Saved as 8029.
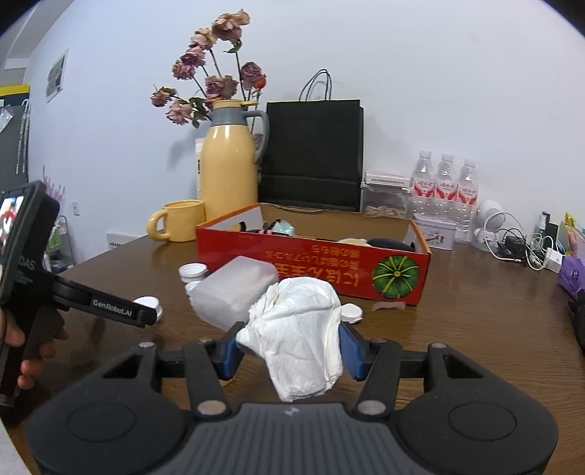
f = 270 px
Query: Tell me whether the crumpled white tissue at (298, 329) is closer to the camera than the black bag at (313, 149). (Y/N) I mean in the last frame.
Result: Y.
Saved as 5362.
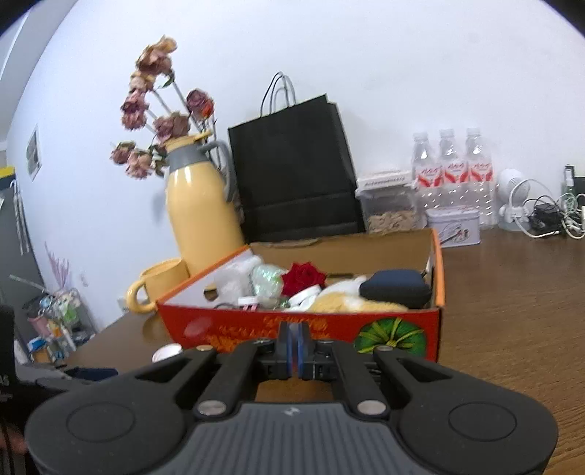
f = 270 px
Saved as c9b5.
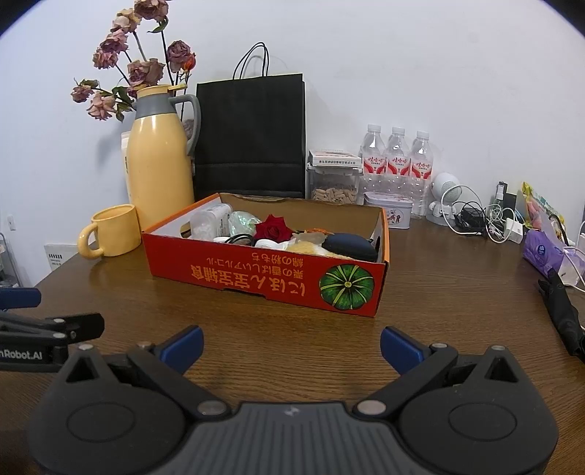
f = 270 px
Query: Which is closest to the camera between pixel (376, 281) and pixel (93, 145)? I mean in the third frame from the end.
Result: pixel (376, 281)
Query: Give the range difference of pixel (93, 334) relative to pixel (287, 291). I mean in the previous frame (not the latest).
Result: I'd say 109.5 cm.
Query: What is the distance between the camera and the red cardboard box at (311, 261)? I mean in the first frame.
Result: Close to 34.2 cm.
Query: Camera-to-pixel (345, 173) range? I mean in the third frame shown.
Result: I'd say 52.2 cm.
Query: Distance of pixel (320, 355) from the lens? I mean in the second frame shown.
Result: 9.6 cm or so.
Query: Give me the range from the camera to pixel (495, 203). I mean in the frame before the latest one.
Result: It's roughly 46.4 cm from the lens.
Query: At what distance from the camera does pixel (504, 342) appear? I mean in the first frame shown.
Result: About 24.1 cm.
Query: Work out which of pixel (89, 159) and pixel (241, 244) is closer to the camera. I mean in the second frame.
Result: That's pixel (241, 244).
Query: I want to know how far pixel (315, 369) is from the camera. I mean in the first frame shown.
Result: 10.8 cm.
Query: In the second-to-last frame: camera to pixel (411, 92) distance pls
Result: 47.6 cm, roughly.
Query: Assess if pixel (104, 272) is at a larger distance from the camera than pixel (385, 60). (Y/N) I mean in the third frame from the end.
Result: N.
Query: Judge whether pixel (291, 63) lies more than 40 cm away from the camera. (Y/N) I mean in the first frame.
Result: Y.
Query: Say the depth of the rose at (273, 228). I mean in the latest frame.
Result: About 40.5 cm from the camera.
